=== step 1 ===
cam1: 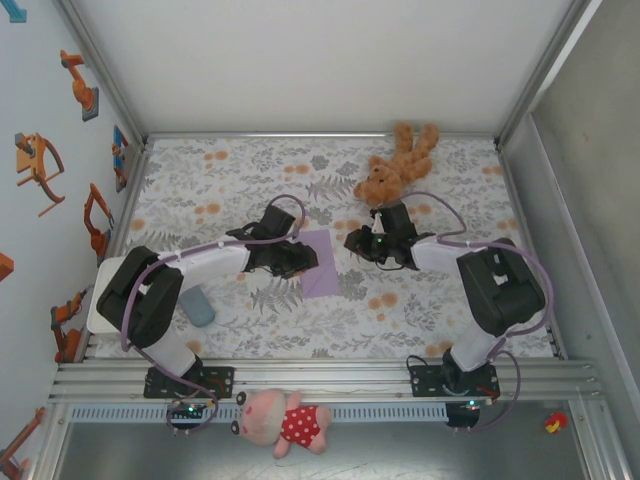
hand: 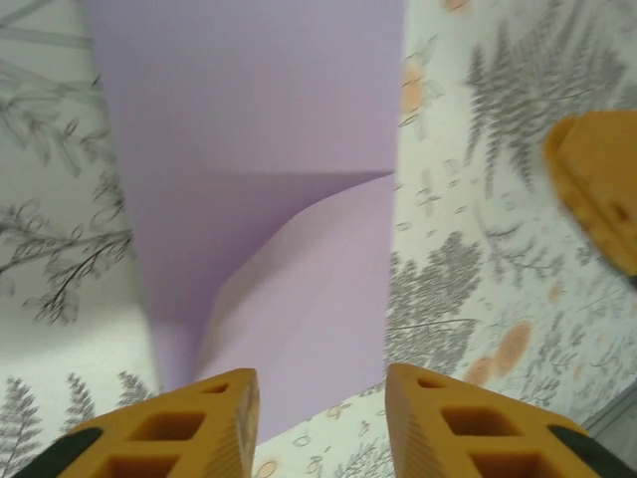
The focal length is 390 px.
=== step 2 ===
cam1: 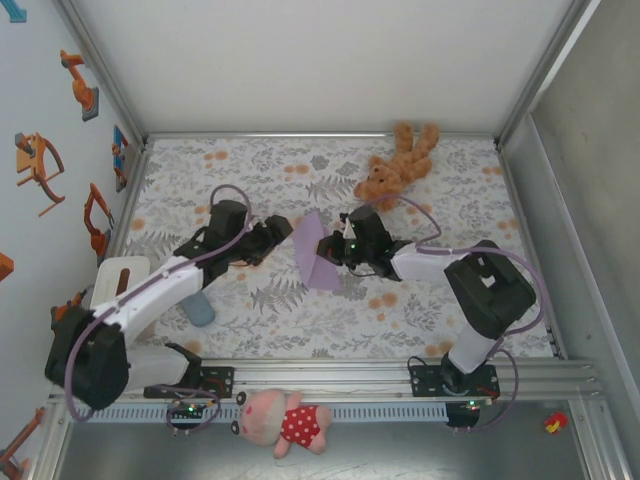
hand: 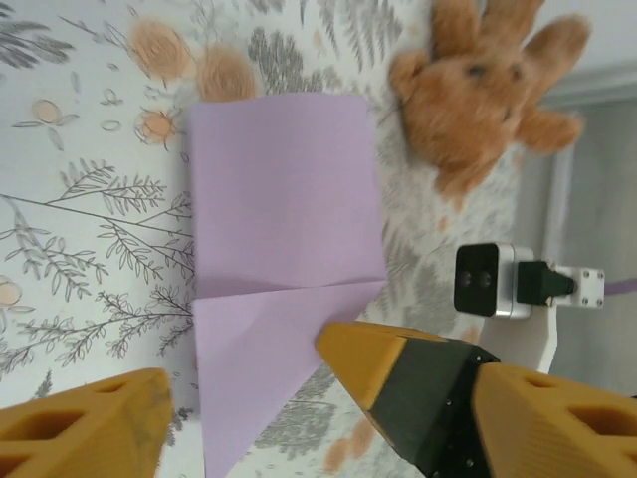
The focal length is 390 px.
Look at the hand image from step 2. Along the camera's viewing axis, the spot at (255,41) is 9.5 inches out.
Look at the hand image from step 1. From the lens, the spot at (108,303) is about 4.1 inches away.
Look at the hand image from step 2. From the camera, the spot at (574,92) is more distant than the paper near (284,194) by 20.2 inches.
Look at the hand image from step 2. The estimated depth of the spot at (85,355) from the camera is 7.2 inches.
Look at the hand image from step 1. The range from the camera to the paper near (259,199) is 4.8 inches.
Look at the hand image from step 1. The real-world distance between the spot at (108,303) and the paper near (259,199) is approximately 2.0 inches.
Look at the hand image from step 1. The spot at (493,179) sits 7.5 inches from the camera.
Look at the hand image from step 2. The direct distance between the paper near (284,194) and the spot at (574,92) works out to 29.6 inches.
